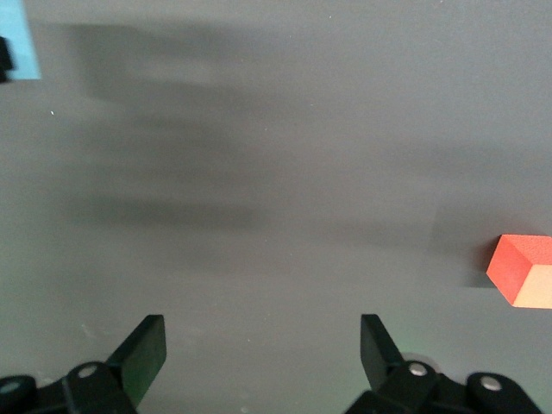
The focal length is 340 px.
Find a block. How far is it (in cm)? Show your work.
Location: (520, 266)
Edge pixels: (519, 235), (519, 306)
Size in pixels = 306 - 235 = 71 px
True size ≈ 8.5 cm
Distance from the camera = focal length * true size / size in pixels = 340 * 8.5 / 71 = 40.7 cm
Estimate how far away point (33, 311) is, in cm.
47.9
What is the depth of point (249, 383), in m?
0.547
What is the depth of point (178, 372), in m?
0.536
